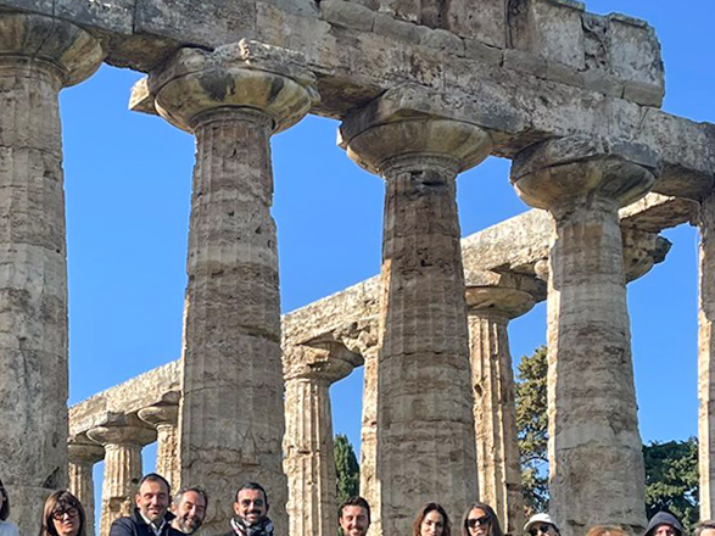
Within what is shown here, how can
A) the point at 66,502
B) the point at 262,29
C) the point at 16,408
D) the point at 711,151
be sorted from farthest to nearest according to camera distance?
the point at 711,151 > the point at 262,29 > the point at 16,408 > the point at 66,502

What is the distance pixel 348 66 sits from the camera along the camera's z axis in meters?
23.6

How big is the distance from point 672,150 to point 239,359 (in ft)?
29.0

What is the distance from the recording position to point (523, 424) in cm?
4658

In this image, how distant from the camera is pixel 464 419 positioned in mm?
23544

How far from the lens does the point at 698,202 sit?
2802 centimetres

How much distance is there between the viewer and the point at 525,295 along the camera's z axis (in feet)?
103

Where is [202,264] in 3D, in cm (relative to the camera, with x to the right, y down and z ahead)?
(-195, -4, 2173)

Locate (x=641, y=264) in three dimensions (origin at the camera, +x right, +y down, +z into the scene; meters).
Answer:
(4.69, -0.05, 29.38)

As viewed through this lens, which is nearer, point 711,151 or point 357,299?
point 711,151

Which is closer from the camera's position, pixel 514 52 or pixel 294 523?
pixel 514 52

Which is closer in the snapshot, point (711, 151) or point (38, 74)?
point (38, 74)

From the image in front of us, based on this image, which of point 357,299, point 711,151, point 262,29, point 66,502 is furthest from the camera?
point 357,299

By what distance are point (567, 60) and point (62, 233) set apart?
29.7 feet

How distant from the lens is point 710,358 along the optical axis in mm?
27103

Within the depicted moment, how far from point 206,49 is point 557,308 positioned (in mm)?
7159

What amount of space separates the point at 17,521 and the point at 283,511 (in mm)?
4412

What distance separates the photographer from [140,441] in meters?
38.7

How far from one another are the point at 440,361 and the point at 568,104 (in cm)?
468

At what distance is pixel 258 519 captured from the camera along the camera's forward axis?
13.8 m

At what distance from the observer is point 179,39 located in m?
21.9

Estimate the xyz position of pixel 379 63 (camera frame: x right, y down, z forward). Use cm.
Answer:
(29, -279, 2389)

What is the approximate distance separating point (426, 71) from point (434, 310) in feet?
11.0
